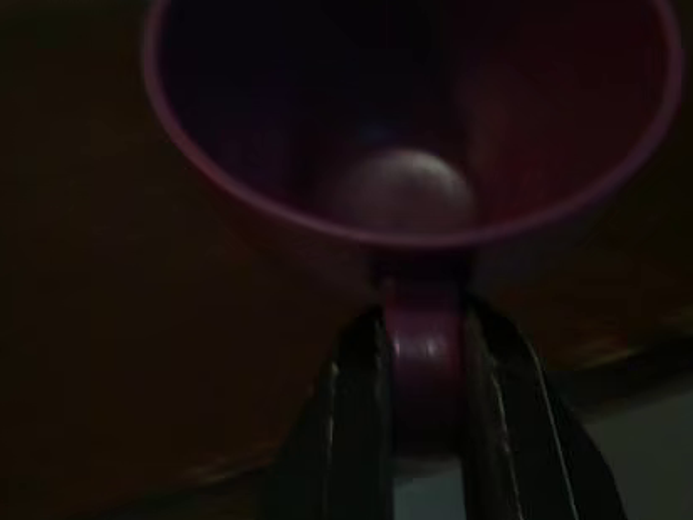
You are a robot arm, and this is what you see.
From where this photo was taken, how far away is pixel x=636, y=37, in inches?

4.1 in

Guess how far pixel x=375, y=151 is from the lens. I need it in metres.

0.163 m

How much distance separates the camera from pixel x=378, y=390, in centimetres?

8.5 cm

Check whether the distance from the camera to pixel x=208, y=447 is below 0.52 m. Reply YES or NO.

YES

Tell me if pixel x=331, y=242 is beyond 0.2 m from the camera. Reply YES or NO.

NO

